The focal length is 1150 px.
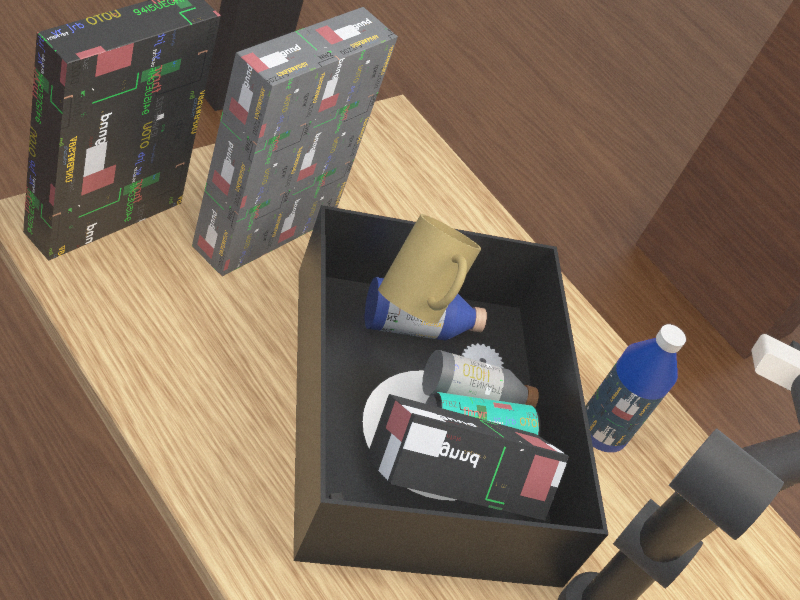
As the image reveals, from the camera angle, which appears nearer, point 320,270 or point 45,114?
point 45,114

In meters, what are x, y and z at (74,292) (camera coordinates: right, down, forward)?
(-0.374, -0.009, 1.315)

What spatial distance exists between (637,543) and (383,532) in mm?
247

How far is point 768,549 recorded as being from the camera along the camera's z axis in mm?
1367

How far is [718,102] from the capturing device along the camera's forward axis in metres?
3.62

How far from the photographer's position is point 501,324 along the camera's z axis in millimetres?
1474

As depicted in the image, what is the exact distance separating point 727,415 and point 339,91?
5.807 ft

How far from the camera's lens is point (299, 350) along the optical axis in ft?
4.39

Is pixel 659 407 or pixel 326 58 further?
pixel 659 407

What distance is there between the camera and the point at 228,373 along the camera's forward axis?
130.5cm

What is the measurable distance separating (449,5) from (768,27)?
4.080ft

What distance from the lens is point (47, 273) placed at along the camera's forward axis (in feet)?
4.34

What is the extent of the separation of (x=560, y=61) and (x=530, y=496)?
2530mm

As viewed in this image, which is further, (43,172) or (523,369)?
(523,369)

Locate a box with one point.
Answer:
(114, 119)

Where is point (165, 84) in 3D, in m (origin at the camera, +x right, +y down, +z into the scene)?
(-0.257, -0.236, 1.255)

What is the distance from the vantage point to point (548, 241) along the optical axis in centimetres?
296.5

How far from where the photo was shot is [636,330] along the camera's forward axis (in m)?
2.85
